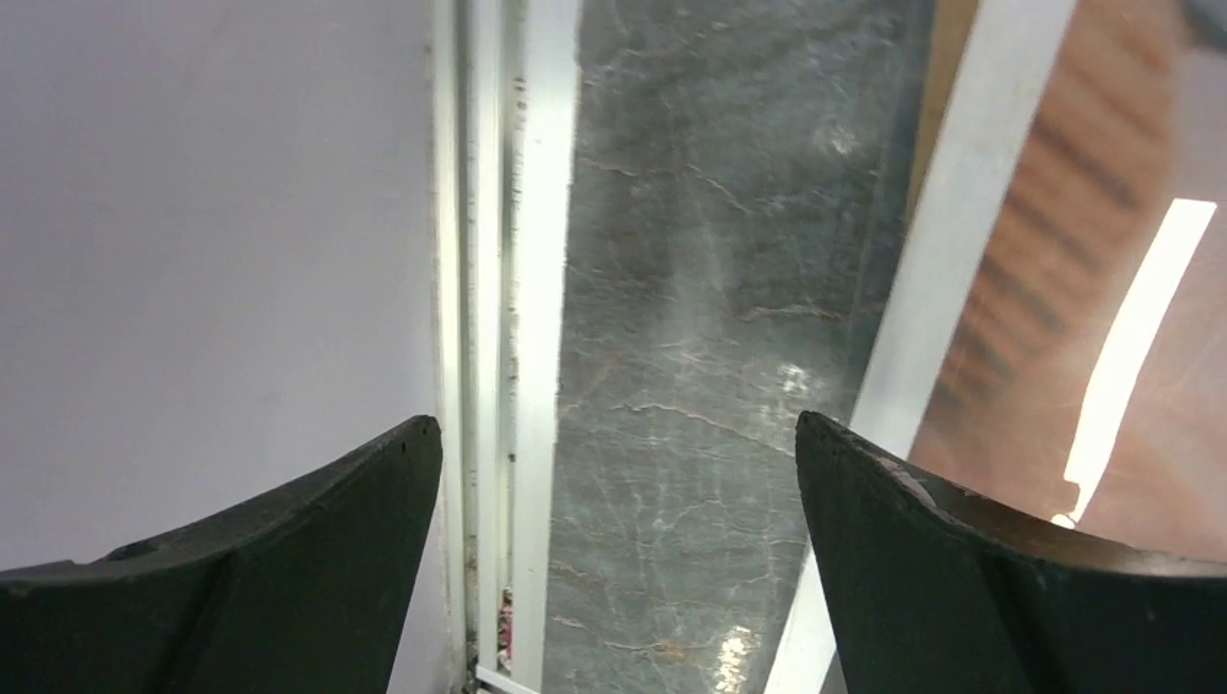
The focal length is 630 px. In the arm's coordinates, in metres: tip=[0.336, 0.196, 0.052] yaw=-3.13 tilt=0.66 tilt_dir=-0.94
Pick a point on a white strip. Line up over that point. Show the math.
White strip: at (922, 300)
Going straight down, the gripper lands at: (674, 364)
Gap right in the picture ≈ 0.063 m
Gap up in the picture ≈ 0.027 m
Picture right, in the arm's axes = (cos(yaw), sin(yaw)) = (cos(-3.13), sin(-3.13)) = (-1.000, -0.012)
Picture up, in the arm's axes = (-sin(yaw), cos(yaw)) = (0.012, -1.000)
Move = gap right · picture right + gap up · picture up = 0.063 · (-1.000, -0.012) + 0.027 · (0.012, -1.000) = (-0.063, -0.028) m
Target = tip + move = (0.336, 0.196) + (-0.063, -0.028) = (0.273, 0.168) m
Length of the move = √((-0.063)² + (-0.028)²) = 0.069 m
Already lined up (within 0.02 m)? 0.069 ≥ 0.02, so no
